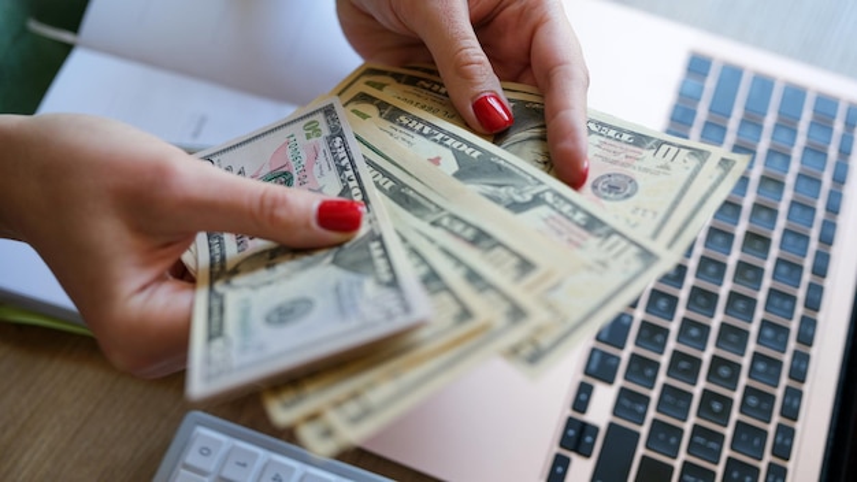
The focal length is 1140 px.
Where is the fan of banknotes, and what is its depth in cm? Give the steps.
Pixel: (434, 249)
Edges: (192, 327), (746, 159)
Apparent size = sqrt((746 - 192)**2 + (327 - 159)**2) = 579 px
Real size ~ 22.0 cm
Depth = focal length * real size / apparent size = 1140 * 22.0 / 579 = 43.3 cm
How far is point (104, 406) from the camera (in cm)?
52.7
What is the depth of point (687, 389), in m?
0.528
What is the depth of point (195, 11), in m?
0.620
